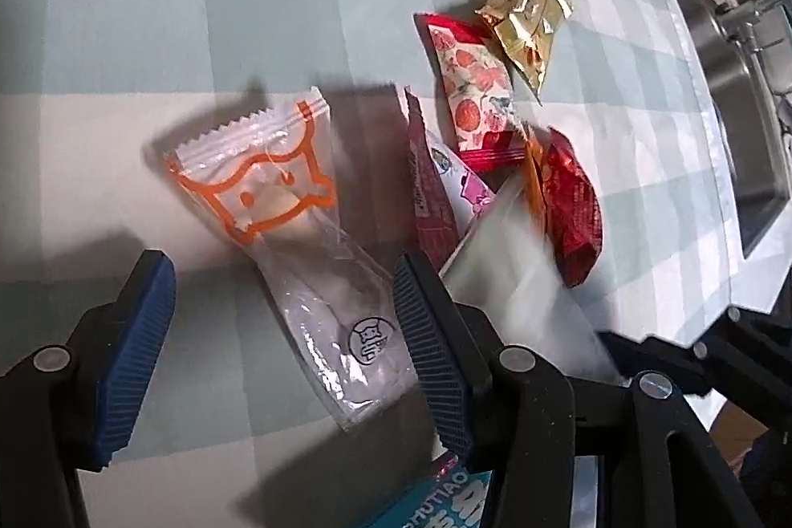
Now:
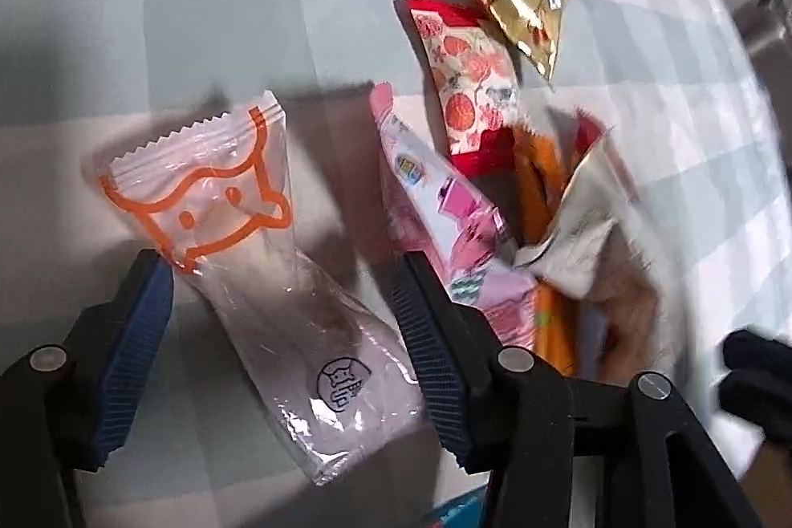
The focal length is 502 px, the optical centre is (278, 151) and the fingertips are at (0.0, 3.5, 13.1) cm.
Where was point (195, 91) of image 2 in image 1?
[243, 76]
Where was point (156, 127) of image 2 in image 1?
[217, 113]
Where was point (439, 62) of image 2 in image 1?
[451, 71]
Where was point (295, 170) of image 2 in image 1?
[336, 156]
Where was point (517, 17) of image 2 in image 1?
[516, 38]
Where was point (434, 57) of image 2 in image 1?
[446, 67]
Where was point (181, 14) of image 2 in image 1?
[237, 7]
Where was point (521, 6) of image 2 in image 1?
[520, 29]
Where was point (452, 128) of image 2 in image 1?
[460, 129]
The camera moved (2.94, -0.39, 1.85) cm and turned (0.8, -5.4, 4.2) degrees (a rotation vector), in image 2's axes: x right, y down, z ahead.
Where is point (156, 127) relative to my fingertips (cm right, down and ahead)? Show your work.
In image 1: (217, 113)
Lens distortion: small
With the camera's turn undone = (217, 113) rotated by (-0.8, 5.4, -4.2) degrees = (262, 123)
Disparity in x = 262 - 156 = 106 px
Pixels from centre = 262 - 278 = -16 px
Depth = (focal length × move right - pixels from centre × move ahead) / disparity = (502 × 2.94 - (-16) × 1.85) / 106 = (1475.88 - (-29.6)) / 106 = 1505.48 / 106 = 14.2 cm
Right of the camera = (x - centre x) × depth / focal length = (156 - 278) × 14.2 / 502 = -3.5 cm
Down from the camera = (y - centre y) × depth / focal length = (127 - 151) × 14.2 / 502 = -0.7 cm
From the fingertips = (right, down, depth) - fingertips = (-3.5, -0.7, 14.2) - (0.0, 3.5, 13.1) = (-3.5, -4.2, 1.1) cm
Between the fingers? no
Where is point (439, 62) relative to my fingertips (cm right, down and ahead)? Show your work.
In image 1: (451, 71)
Lens distortion: small
With the camera's turn undone = (451, 71) rotated by (-0.8, 5.4, -4.2) degrees = (499, 61)
Disparity in x = 499 - 439 = 60 px
Pixels from centre = 499 - 278 = 221 px
Depth = (focal length × move right - pixels from centre × move ahead) / disparity = (502 × 2.94 - 221 × 1.85) / 60 = (1475.88 - 408.85) / 60 = 1067.03 / 60 = 17.8 cm
Right of the camera ≈ 6.0 cm
Down from the camera ≈ -3.3 cm
From the fingertips = (right, down, depth) - fingertips = (6.0, -3.3, 17.8) - (0.0, 3.5, 13.1) = (6.0, -6.8, 4.7) cm
Between the fingers? no
